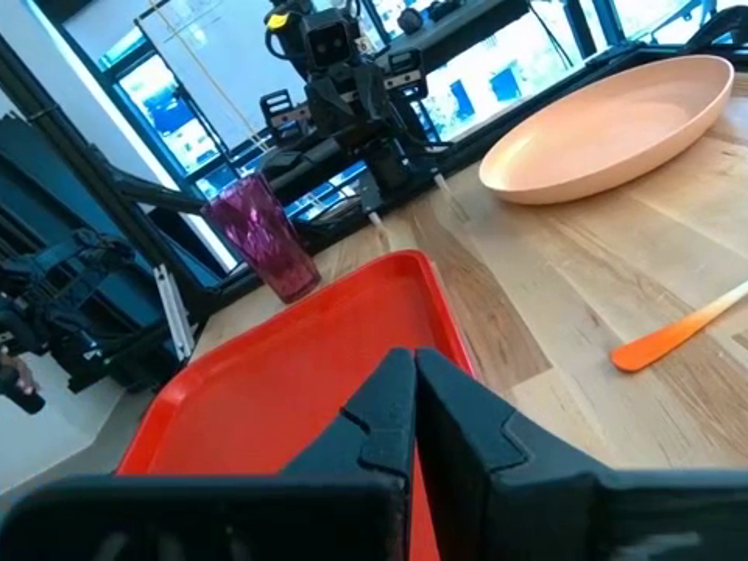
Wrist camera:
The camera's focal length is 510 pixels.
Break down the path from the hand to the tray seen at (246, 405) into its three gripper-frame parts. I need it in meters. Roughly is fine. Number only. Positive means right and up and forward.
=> [-0.13, -0.23, 0.33]
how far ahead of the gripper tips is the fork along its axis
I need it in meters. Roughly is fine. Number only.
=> 0.17
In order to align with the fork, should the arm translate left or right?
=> right
